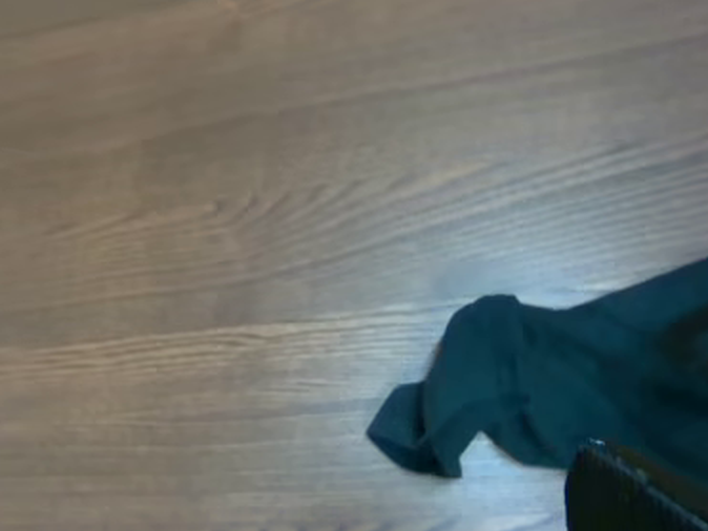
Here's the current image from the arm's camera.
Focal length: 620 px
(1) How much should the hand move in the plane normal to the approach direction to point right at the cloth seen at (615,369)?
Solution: You'd move 10 inches to the right and 8 inches down.
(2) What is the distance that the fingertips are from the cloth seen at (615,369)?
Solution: The gap is 17 inches.
